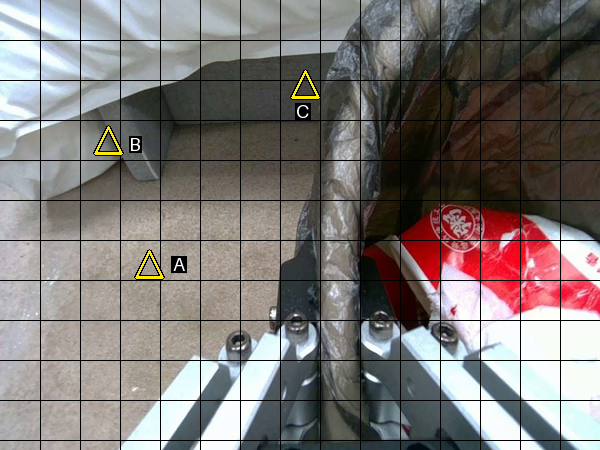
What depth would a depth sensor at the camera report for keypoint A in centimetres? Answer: 55.7 centimetres
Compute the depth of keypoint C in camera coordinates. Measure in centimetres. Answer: 65.1 centimetres
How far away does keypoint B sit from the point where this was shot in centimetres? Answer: 62.1 centimetres
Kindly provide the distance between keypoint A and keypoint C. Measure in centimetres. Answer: 41.5 centimetres
